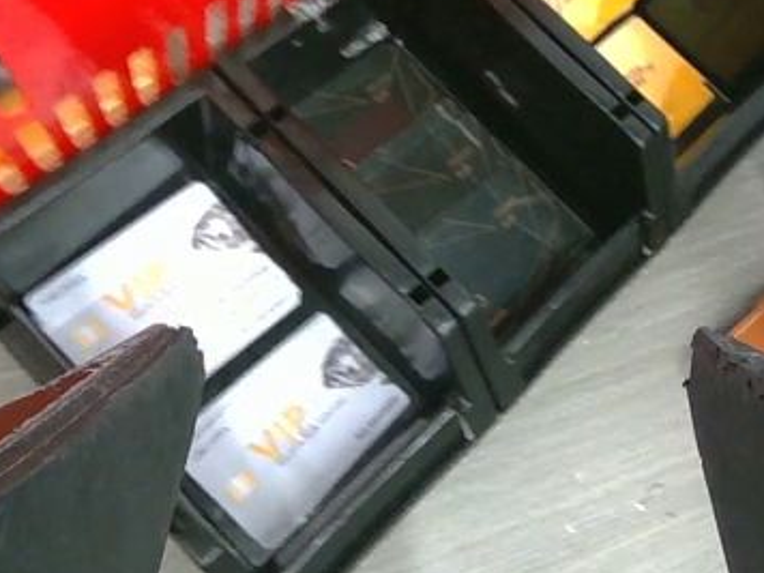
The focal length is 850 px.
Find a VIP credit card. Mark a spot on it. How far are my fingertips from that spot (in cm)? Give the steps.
Where the fingertips would meet: at (442, 348), depth ≈ 14.9 cm
VIP credit card: at (290, 428), depth ≈ 35.4 cm
Forward = object depth - fingertip depth = 35.4 - 14.9 = 20.5 cm
Right of the fingertips ≈ -6.8 cm
Down from the fingertips ≈ 5.9 cm
Distance = √(forward² + right² + down²) = √(20.5² + (-6.8)² + 5.9²) = 22.4 cm
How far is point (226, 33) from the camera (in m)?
0.323
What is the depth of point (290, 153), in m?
0.320
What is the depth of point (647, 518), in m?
0.377
